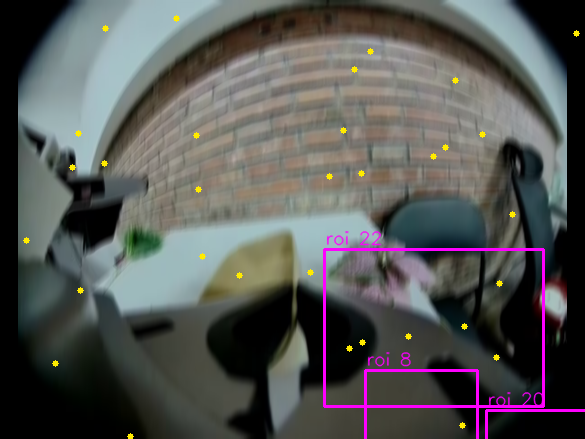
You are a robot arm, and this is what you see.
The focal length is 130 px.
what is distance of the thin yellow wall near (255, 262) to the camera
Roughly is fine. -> Looks like 193 millimetres.
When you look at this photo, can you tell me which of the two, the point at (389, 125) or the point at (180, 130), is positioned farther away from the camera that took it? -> The point at (180, 130) is farther.
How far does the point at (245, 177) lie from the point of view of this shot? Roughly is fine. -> That's 390 millimetres.
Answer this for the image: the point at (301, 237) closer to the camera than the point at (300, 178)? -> Yes.
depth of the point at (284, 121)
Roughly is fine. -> About 310 millimetres.
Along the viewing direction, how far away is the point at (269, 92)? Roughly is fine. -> 281 millimetres, roughly.
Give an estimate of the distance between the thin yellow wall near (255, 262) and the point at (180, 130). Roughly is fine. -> Around 544 millimetres, point to point.
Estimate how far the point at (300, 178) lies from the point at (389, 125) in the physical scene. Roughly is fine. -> ~287 millimetres
